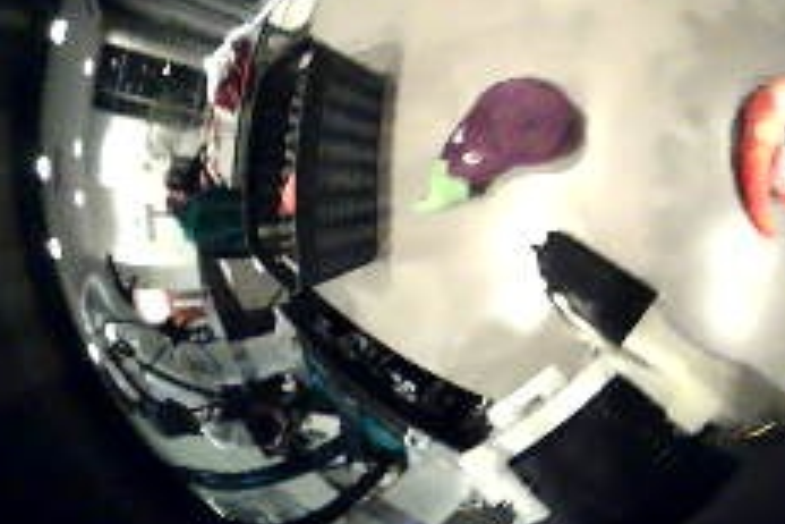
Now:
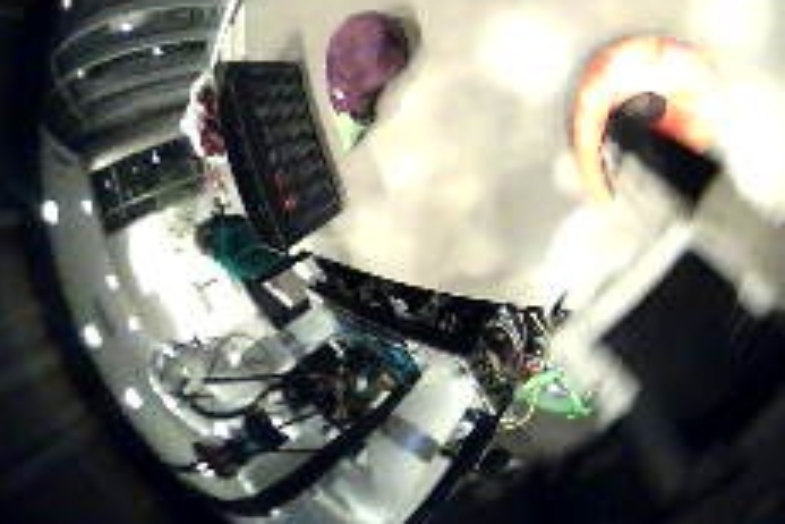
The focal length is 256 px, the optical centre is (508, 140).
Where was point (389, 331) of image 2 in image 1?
[381, 405]
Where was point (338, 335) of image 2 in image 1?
[298, 371]
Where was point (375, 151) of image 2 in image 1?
[461, 226]
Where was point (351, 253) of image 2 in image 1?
[358, 306]
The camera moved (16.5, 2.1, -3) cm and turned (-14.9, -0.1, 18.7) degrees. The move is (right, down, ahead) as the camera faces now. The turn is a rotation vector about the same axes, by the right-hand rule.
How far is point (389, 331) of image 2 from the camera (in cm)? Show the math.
Match in image 1: (381, 405)
Lens distortion: too large to triangulate
Estimated depth ~ 39.7 cm
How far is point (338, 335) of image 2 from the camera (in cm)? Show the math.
Match in image 1: (298, 371)
Lens distortion: too large to triangulate
Estimated depth ~ 51.4 cm
